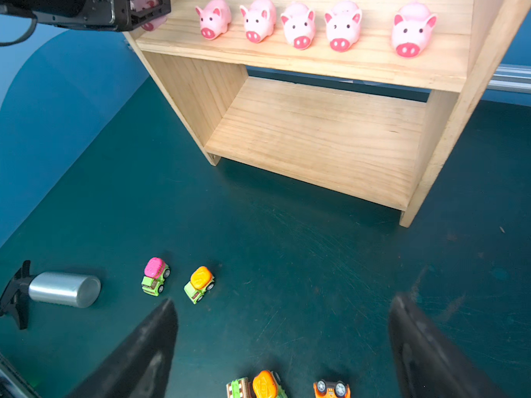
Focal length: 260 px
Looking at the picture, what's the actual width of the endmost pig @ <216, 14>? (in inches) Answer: about 1.5 inches
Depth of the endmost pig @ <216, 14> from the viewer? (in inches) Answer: about 11.2 inches
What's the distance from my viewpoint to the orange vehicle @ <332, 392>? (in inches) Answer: about 12.2 inches
